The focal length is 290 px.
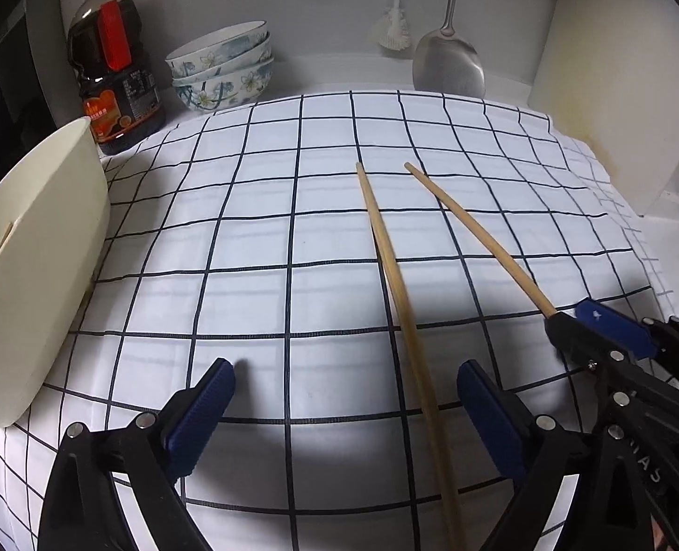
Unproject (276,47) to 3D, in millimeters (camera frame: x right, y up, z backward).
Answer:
(-84, 299, -280)

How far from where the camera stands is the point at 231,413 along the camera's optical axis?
4.08 inches

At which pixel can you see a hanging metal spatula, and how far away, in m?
(447, 63), 0.234 m

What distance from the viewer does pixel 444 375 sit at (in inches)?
4.44

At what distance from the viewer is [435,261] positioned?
14.8 cm

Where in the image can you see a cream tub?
[33, 268]

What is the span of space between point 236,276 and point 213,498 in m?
0.109

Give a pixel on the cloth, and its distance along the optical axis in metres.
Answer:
(252, 230), 0.162 metres

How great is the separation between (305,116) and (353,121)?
4.3cm

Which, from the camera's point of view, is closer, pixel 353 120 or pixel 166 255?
pixel 166 255

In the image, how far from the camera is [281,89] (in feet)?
1.024

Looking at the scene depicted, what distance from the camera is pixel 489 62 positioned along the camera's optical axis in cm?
29.9

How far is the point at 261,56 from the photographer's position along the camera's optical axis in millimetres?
221

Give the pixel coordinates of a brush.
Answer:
(395,34)

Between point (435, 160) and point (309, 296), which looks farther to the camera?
point (435, 160)

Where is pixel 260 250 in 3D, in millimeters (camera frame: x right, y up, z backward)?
(-43, 14, -153)

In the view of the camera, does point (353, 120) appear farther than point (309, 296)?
Yes

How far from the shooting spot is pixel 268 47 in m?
0.225

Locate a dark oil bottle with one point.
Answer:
[112,67]

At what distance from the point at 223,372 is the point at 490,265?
0.146 m

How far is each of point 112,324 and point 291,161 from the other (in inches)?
6.57

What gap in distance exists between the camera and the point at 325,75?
315 millimetres

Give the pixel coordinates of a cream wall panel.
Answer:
(627, 86)
